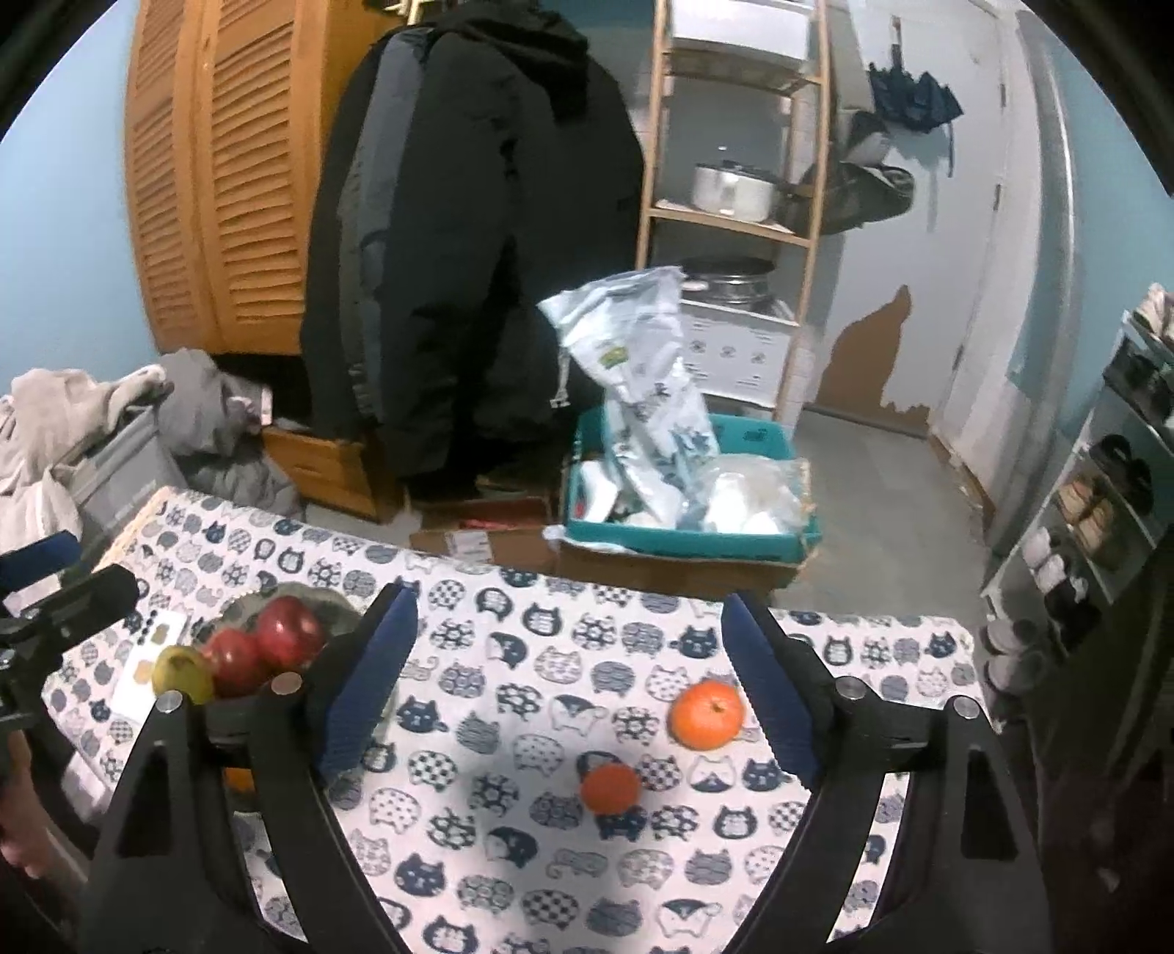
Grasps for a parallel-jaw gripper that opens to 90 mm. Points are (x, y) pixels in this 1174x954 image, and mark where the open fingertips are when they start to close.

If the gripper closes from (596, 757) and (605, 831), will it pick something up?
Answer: Yes

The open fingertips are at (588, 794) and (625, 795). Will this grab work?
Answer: No

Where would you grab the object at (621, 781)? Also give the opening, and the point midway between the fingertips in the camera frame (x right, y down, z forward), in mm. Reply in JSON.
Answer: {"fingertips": [[576, 771], [639, 815]], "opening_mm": 64, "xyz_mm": [31, 250, 291]}

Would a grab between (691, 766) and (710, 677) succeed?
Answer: Yes

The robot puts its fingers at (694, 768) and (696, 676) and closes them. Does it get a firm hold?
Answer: Yes

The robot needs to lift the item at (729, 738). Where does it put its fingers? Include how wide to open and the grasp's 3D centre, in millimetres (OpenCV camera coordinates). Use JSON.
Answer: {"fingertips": [[668, 691], [737, 749]], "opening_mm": 82, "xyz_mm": [115, 208, 330]}

